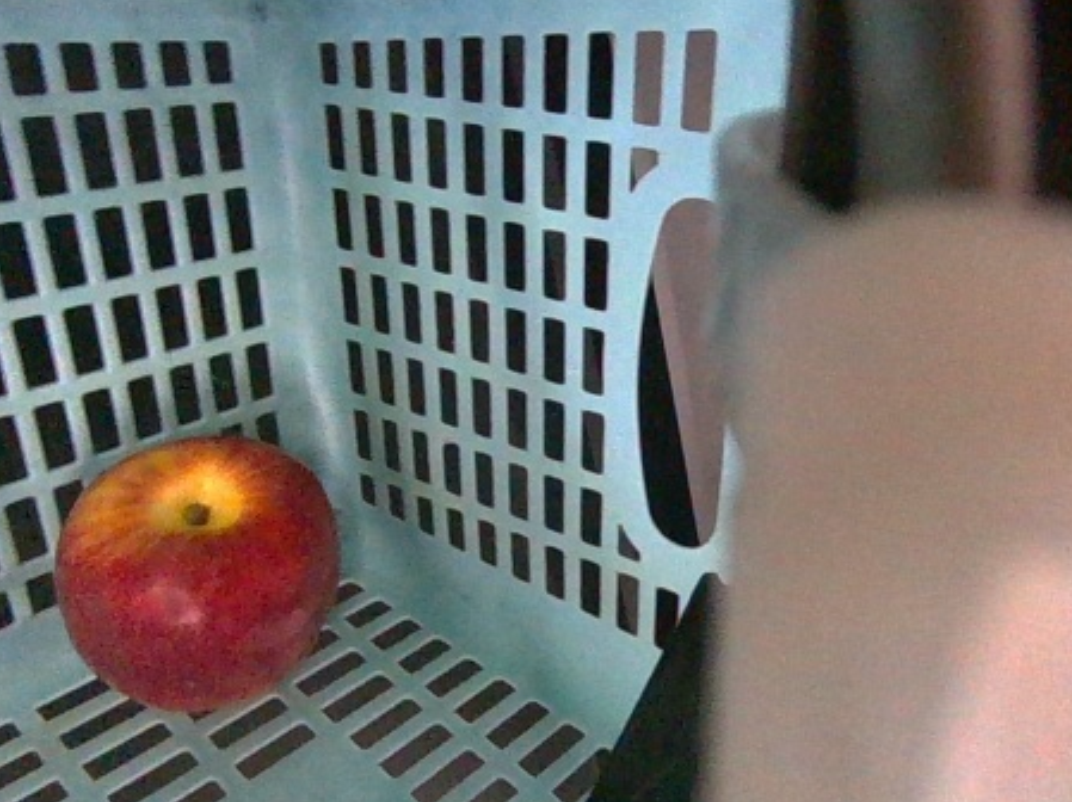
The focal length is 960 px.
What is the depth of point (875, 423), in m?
0.093
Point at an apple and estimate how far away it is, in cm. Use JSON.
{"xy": [201, 574], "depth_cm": 26.7}
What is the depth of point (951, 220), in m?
0.095
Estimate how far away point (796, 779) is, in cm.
8.9
